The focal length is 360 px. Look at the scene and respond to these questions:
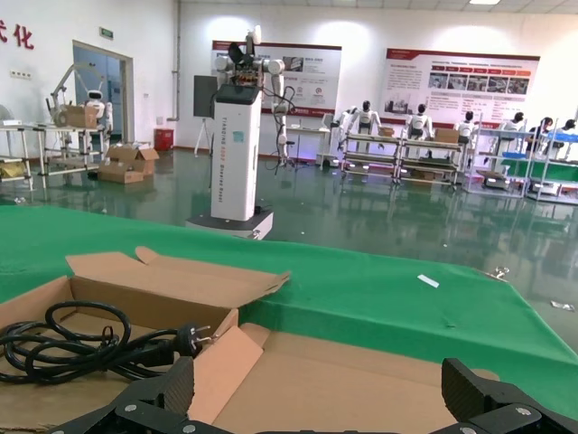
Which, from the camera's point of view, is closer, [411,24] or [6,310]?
[6,310]

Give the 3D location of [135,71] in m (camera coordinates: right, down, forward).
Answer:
(-2.706, -2.554, 6.090)

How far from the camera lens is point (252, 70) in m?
2.520

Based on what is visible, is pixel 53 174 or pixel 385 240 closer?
pixel 385 240

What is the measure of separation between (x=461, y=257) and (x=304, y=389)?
301.1cm

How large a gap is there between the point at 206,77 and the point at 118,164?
8.412 feet

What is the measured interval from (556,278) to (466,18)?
16.002ft

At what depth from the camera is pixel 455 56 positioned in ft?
19.244

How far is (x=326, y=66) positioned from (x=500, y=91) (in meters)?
2.968

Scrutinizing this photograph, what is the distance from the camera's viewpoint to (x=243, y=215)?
8.719ft

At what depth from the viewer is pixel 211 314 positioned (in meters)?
0.445

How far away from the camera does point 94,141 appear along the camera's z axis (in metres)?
5.294

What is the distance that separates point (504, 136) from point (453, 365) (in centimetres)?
639.3

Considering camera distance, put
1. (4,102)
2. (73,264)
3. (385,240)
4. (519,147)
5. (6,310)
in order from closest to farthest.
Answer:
(6,310), (73,264), (385,240), (4,102), (519,147)

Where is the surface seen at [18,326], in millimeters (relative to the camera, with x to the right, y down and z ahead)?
(-314, 124, 404)

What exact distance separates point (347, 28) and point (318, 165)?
7.881 ft

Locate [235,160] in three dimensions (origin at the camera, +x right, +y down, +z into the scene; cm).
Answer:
(-39.6, -41.8, 252.4)

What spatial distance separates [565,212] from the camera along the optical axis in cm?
480.6

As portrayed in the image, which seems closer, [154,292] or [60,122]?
[154,292]

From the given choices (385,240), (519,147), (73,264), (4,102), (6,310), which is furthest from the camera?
(519,147)

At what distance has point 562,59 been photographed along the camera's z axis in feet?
18.338

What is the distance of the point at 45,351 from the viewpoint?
40.0cm

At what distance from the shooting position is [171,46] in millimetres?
6706
